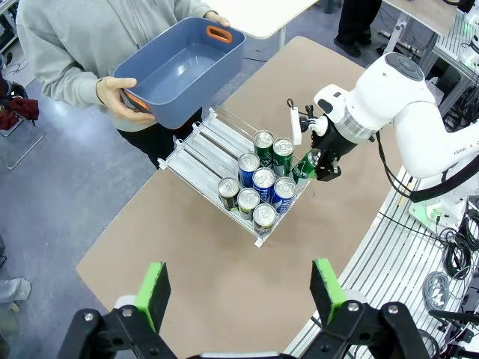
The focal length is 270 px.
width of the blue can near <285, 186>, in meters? 0.045
